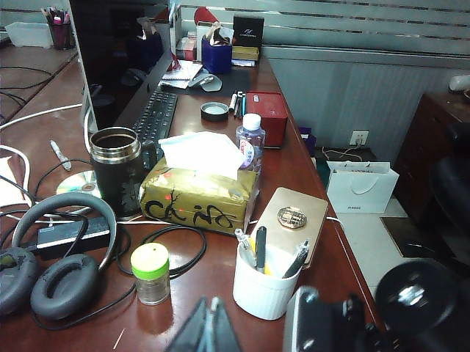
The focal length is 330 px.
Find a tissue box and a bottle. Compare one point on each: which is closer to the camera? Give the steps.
Tissue box: at (198, 201), depth: about 57.3 cm
Bottle: at (152, 273), depth: about 45.1 cm
Comparison: 45.1 < 57.3
Closer: bottle
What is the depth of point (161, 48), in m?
1.019
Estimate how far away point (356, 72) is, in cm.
160.7
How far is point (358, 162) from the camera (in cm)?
173.2
